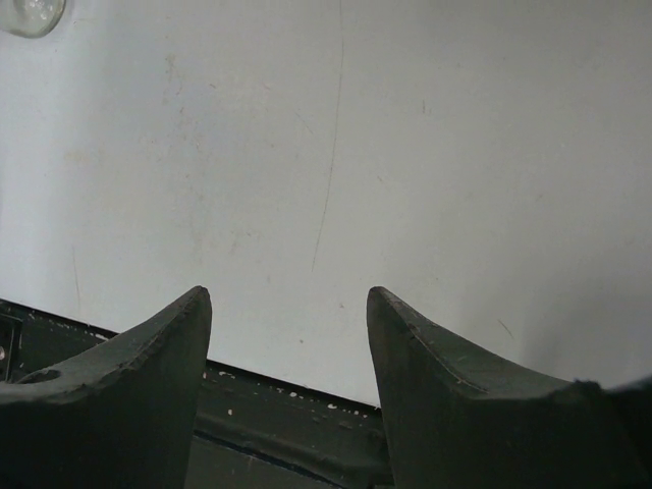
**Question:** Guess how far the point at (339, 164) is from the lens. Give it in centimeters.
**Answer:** The estimated depth of the point at (339, 164) from the camera is 35.5 cm.

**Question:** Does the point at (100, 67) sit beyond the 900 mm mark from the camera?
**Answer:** Nope.

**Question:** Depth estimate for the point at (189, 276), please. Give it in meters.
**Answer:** The point at (189, 276) is at a depth of 0.389 m.

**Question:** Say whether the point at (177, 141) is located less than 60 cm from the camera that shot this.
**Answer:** Yep.

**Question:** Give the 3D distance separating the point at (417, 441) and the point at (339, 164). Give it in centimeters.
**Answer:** A straight line from the point at (417, 441) to the point at (339, 164) would be 28.3 cm long.

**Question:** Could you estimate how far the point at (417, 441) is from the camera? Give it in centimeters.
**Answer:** The depth of the point at (417, 441) is 9.3 cm.

